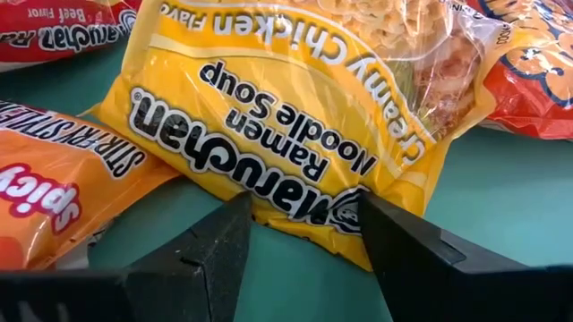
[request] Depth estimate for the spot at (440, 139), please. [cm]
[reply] around 10.8 cm
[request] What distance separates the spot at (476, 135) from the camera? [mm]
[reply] around 132 mm
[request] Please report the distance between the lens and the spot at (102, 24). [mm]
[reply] around 161 mm
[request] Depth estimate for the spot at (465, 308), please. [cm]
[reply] around 5.8 cm
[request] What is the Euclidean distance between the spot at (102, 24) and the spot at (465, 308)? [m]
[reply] around 0.202 m
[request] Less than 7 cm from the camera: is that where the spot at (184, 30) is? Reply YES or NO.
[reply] NO
